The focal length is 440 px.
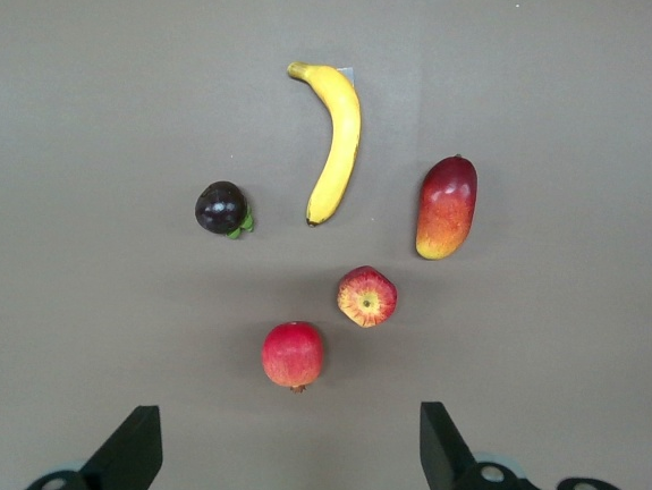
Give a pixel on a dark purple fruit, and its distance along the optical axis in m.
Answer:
(223, 208), 0.501 m

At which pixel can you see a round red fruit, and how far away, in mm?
(293,355), 513 mm

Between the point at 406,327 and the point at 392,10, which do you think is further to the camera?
the point at 406,327

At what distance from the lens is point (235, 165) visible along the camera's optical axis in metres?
0.545

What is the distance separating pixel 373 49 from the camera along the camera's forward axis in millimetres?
518

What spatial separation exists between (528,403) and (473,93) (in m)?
0.405

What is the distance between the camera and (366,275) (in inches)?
20.18

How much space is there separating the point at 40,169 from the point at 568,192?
661 millimetres

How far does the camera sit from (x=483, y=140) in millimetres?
530

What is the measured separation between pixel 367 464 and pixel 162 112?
0.537m

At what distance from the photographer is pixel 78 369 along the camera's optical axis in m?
0.595

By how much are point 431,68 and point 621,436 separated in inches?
21.25

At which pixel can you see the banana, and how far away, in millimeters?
[337, 141], 504 millimeters

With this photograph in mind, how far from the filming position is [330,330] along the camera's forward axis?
57.4 cm

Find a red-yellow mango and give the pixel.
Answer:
(448, 208)

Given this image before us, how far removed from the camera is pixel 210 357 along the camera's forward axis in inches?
23.07

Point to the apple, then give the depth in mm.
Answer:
[369,295], 504 mm

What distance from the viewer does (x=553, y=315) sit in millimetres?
560

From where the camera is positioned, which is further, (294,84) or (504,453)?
(504,453)

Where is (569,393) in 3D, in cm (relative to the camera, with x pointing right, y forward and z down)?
(32.1, 57.6, 19.5)

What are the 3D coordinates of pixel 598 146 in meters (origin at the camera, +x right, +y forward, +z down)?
(0.326, 0.526, -0.117)
